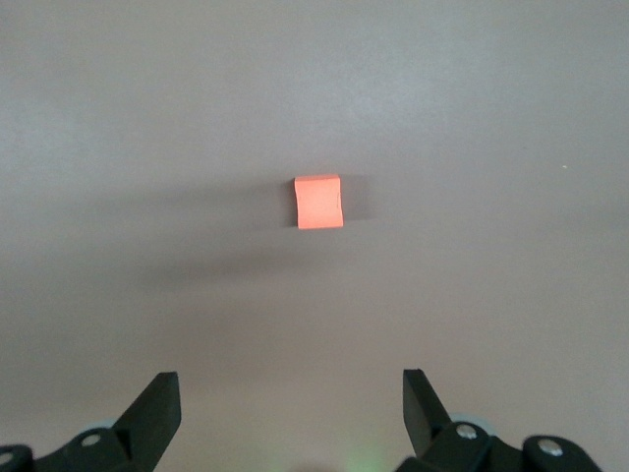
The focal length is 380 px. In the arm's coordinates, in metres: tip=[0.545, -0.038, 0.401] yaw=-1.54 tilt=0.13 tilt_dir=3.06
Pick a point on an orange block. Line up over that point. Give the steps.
Orange block: at (318, 203)
Going straight down, the gripper lands at: (309, 217)
Gap right in the picture ≈ 0.012 m
Gap up in the picture ≈ 0.020 m
Picture right, in the arm's axes = (cos(yaw), sin(yaw)) = (cos(-1.54), sin(-1.54)) = (0.031, -1.000)
Picture up, in the arm's axes = (-sin(yaw), cos(yaw)) = (1.000, 0.031)
Move = gap right × picture right + gap up × picture up = 0.012 × (0.031, -1.000) + 0.020 × (1.000, 0.031) = (0.020, -0.011) m
New position = tip + move = (0.545, -0.038) + (0.020, -0.011) = (0.565, -0.049) m
Distance to move = √(0.020² + (-0.011)²) = 0.023 m
Lined up already (within 0.02 m)? 0.023 ≥ 0.02, so no
